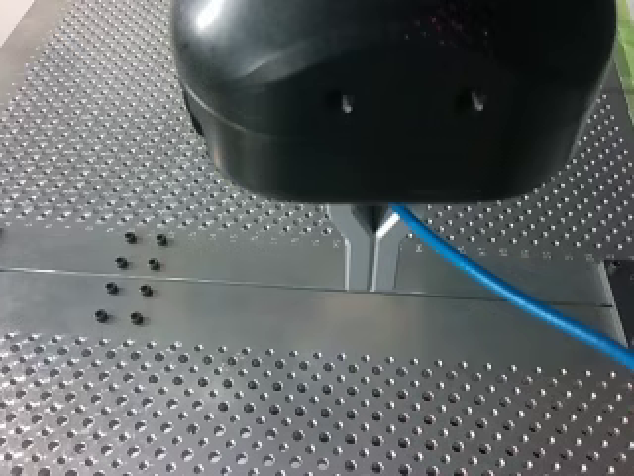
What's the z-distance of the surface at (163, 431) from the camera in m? Roughly 0.456 m from the viewpoint.
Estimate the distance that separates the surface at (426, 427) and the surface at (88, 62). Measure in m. Estimated: 0.613 m.
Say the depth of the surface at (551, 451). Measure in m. It's 0.444 m away.
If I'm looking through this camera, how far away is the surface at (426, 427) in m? Roughly 0.456 m.
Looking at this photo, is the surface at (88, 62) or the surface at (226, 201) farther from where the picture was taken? The surface at (88, 62) is farther.
